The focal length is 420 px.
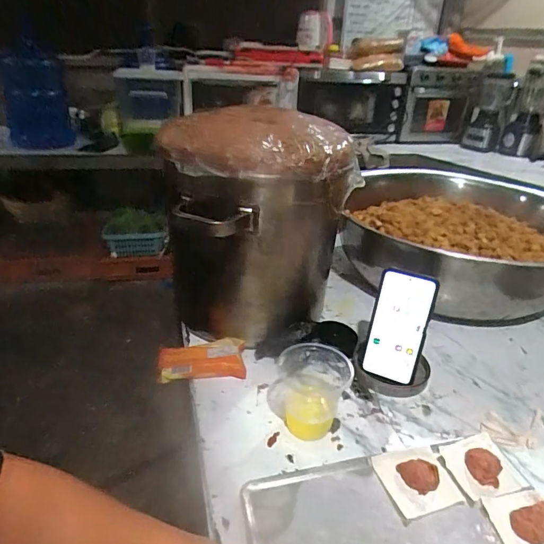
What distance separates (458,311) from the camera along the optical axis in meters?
0.794

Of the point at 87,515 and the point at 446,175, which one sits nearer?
the point at 87,515

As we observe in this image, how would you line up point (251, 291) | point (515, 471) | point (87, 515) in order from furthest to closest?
point (251, 291) > point (515, 471) > point (87, 515)

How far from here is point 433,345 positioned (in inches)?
29.80

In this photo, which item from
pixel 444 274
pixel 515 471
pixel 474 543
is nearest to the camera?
pixel 474 543

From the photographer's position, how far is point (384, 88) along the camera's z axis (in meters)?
2.498

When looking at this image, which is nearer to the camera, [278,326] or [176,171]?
[176,171]

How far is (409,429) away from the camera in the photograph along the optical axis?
22.18 inches

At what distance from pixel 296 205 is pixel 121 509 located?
402 mm

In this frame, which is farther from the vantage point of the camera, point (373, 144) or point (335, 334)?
point (373, 144)

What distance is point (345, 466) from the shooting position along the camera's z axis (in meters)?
0.494

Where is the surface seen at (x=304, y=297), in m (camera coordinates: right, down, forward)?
(0.052, 0.041, 0.675)

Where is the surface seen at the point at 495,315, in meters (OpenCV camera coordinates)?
(0.431, 0.084, 0.811)

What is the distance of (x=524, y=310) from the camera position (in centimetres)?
80.2

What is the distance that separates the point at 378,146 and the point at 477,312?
7.168 feet

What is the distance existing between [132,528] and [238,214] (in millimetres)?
363

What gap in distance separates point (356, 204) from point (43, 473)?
3.507 ft

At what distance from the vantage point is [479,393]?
637 mm

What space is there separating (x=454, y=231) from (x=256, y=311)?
44.7 cm

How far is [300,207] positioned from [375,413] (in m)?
0.303

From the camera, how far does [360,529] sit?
43.5 cm

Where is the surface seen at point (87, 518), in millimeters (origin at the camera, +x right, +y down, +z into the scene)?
(-135, 181, 309)

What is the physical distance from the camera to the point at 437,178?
119.0 cm
